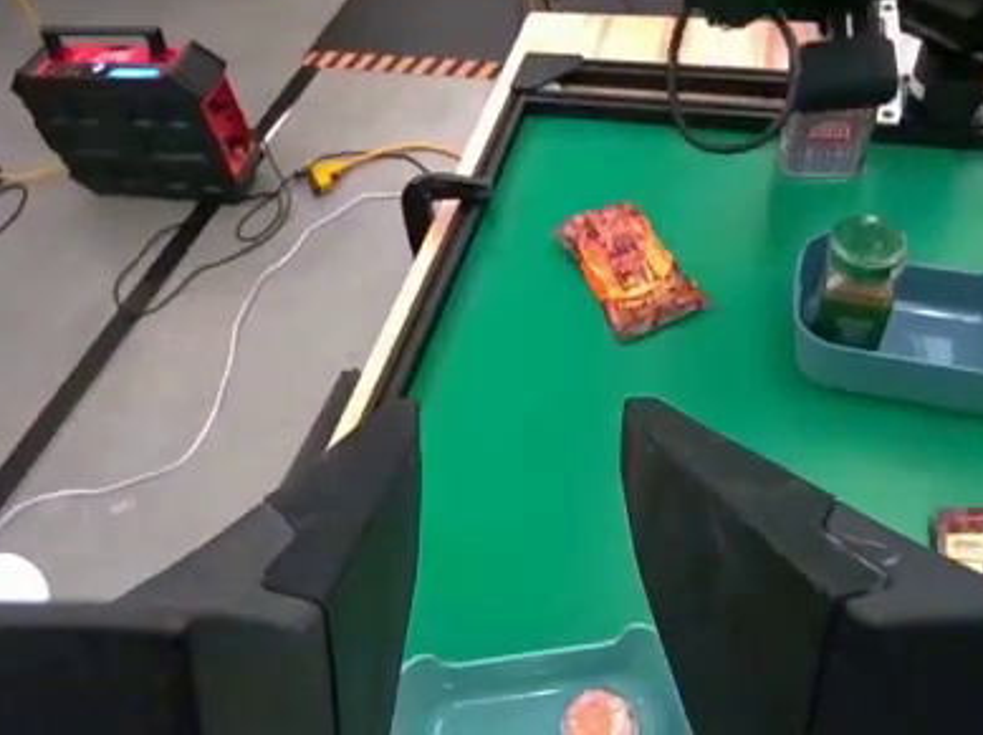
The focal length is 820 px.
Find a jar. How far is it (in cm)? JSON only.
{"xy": [865, 258], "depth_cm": 49.1}
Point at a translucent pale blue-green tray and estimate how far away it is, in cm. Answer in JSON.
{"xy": [501, 695], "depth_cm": 45.9}
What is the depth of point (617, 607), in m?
0.490
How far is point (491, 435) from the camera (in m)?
0.580
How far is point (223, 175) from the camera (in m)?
2.062
